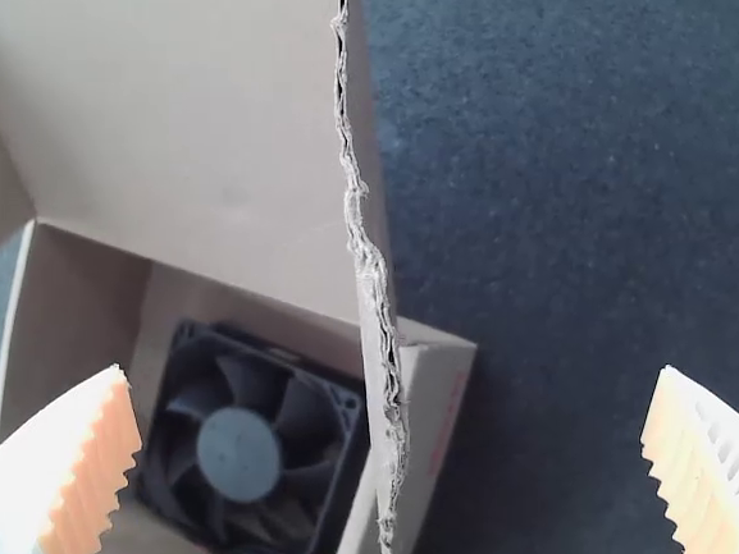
Let me know the depth of the spot at (670, 141). A rough figure will do. -> The estimated depth of the spot at (670, 141) from the camera is 27cm.
Let me know the depth of the spot at (304, 88). A rough figure will do. -> The estimated depth of the spot at (304, 88) from the camera is 16cm.
Let me know the depth of the spot at (213, 188). A rough figure will do. -> The estimated depth of the spot at (213, 188) from the camera is 20cm.
